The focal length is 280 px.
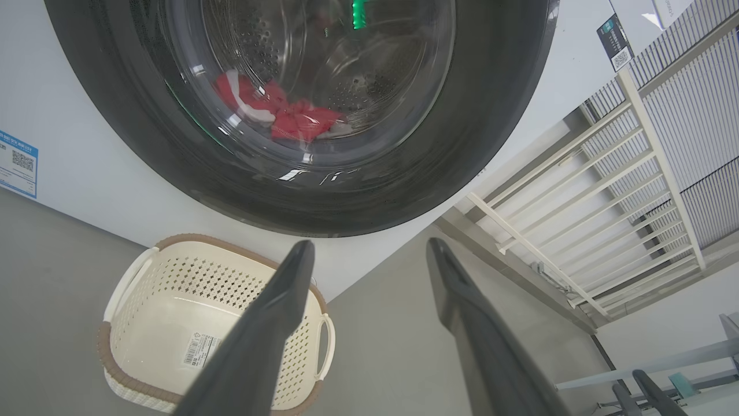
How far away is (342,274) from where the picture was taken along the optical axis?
0.572m

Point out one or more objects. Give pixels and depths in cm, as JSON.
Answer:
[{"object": "cream railing", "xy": [606, 202], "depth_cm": 173.8}]

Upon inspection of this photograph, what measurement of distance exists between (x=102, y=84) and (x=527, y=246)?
7.141 ft

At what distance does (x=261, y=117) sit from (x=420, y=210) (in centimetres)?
26.8

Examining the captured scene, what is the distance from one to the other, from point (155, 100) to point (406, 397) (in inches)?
31.22

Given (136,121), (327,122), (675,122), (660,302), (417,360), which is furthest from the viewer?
(660,302)

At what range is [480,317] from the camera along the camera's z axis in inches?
2.66

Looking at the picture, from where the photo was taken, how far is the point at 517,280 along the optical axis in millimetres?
1946

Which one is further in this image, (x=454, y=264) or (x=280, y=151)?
(x=280, y=151)

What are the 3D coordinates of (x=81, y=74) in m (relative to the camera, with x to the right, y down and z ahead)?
(-0.306, -0.143, 0.289)

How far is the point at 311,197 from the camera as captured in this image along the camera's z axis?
41.4 cm

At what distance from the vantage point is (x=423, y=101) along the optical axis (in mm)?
363

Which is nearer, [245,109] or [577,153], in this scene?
[245,109]

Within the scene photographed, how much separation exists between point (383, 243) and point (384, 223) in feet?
0.346

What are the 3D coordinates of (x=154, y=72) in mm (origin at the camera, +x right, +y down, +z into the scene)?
(-240, -153, 313)

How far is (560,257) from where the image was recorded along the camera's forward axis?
2.066 metres

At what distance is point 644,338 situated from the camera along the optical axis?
2309mm

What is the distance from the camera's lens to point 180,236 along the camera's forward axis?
16.70 inches
